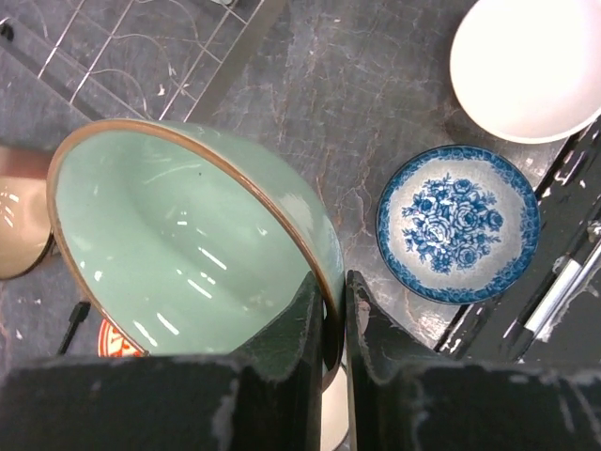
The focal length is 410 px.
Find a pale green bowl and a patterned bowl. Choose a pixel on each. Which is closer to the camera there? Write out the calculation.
Pale green bowl: pixel (194, 230), depth ≈ 17.4 cm
Patterned bowl: pixel (457, 225), depth ≈ 34.6 cm
Comparison: 17.4 < 34.6
Closer to the camera: pale green bowl
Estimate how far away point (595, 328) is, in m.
0.337
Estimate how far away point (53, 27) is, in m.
0.413
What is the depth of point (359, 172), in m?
0.368
